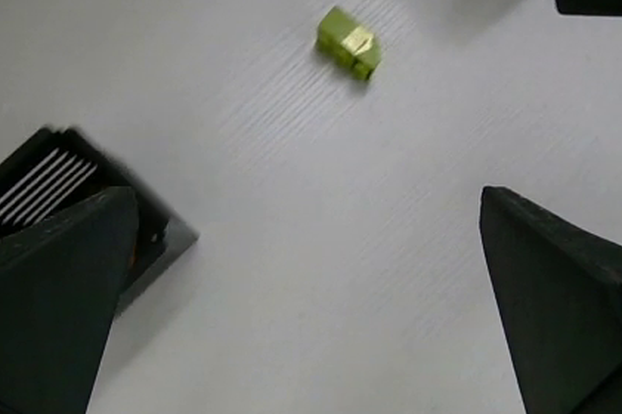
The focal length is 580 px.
[request] If the black slatted bin near (58, 170) were pushed a little toward the left edge of the frame, would it get farther from the centre?
[reply] yes
[request] Would lifting the black slatted bin near (58, 170) straight up in the picture leave it on the right side of the image?
[reply] no
